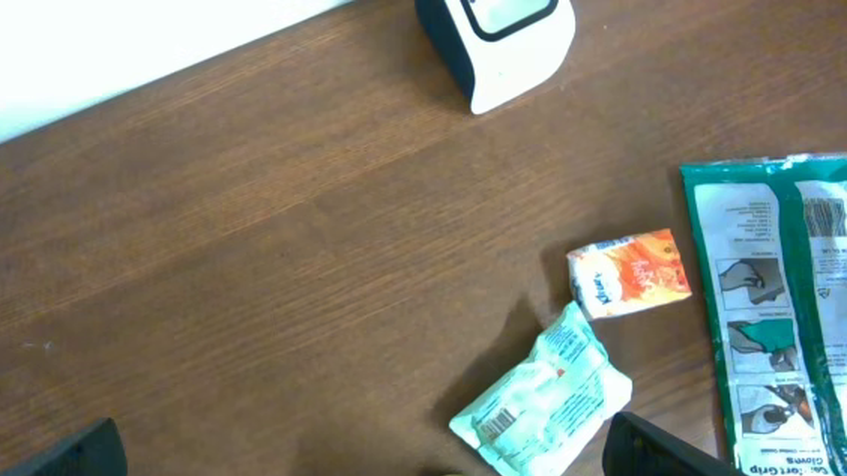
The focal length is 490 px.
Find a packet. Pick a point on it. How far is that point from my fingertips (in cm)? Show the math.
Where the fingertips would meet: at (363, 445), depth ≈ 9.5 cm
Packet: at (532, 421), depth ≈ 34.1 cm
Ahead = object depth − fingertip depth = 34.1 − 9.5 = 24.6 cm
Right of the fingertips ≈ 11.6 cm
Down from the fingertips ≈ 7.0 cm
Straight-line distance = √(ahead² + right² + down²) = √(24.6² + 11.6² + 7.0²) = 28.1 cm
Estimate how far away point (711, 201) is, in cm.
39.0
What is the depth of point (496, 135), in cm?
40.7
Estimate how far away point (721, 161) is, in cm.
40.7
